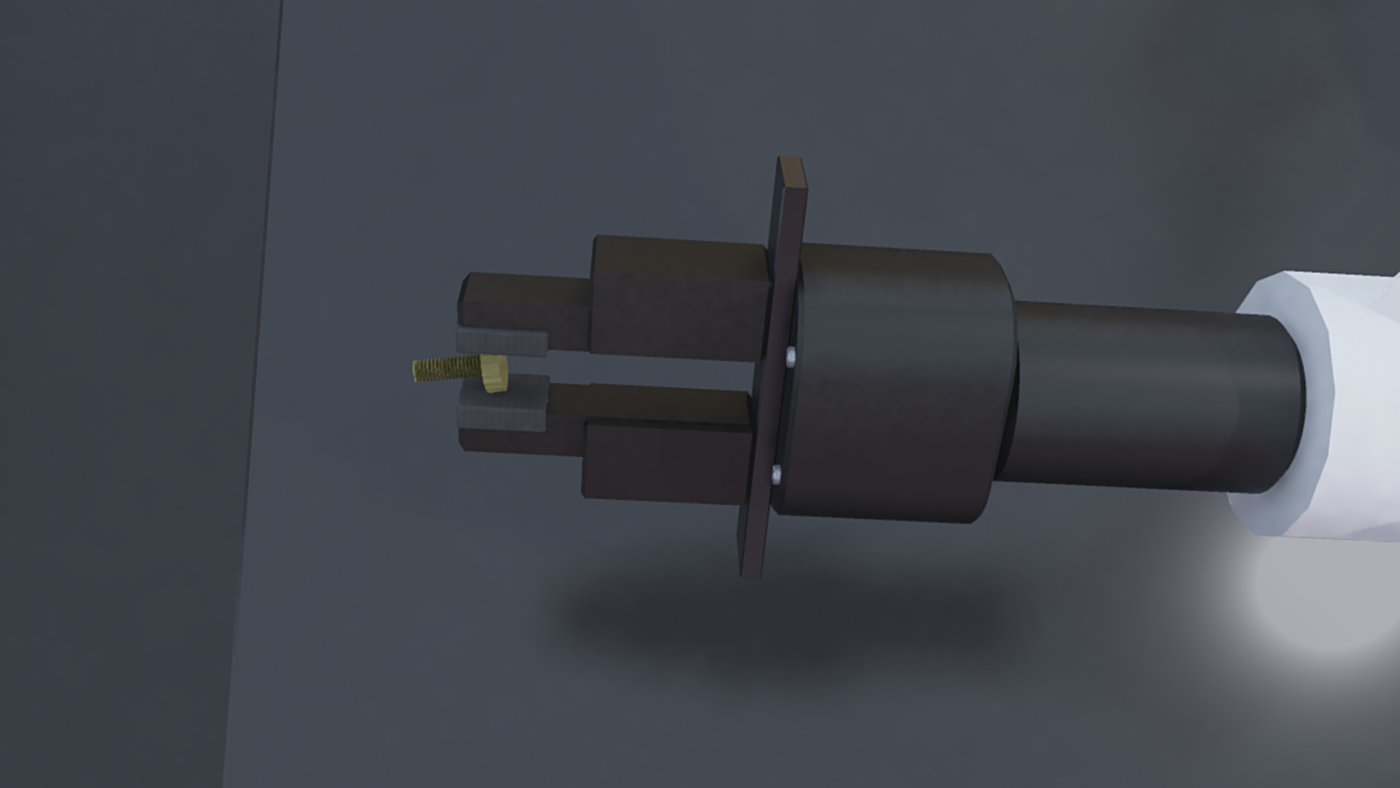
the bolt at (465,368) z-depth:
14.6 in
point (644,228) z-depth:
22.6 in
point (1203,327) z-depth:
14.5 in
